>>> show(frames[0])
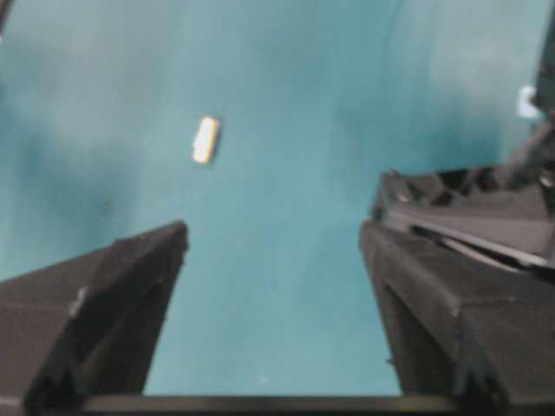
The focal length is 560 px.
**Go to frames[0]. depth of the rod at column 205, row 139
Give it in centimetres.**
32.2

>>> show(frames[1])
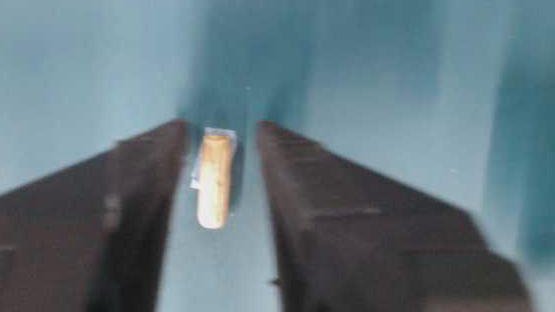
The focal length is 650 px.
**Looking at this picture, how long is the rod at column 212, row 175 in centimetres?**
2.7

